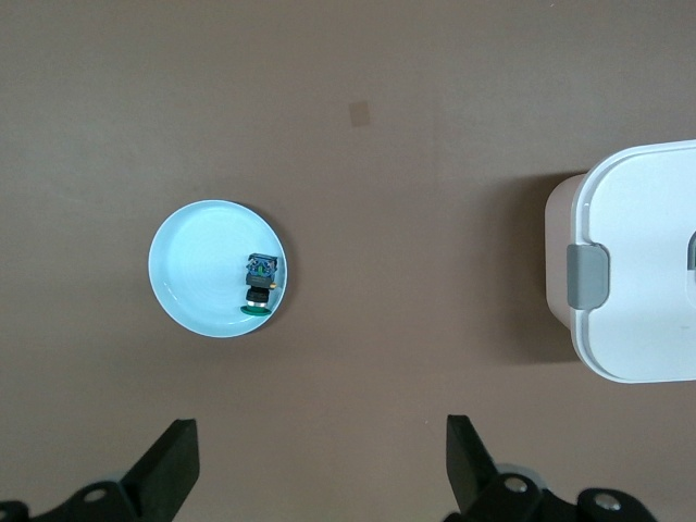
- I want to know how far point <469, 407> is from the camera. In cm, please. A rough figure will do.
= 59
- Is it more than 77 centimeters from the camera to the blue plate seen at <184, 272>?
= no
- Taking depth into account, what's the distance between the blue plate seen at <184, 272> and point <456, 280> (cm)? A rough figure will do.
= 37
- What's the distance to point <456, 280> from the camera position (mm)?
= 564
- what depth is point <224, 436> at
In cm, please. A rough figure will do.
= 61
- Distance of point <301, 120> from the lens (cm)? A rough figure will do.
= 53
